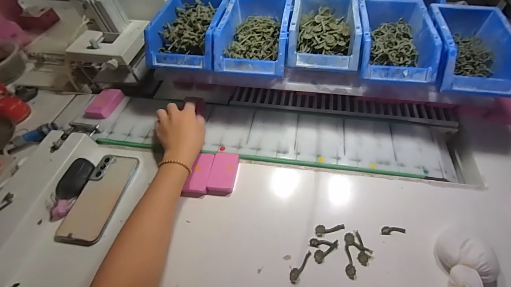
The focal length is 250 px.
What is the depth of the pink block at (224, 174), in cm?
45.6
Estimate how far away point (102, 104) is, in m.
0.540
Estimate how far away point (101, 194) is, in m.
0.429
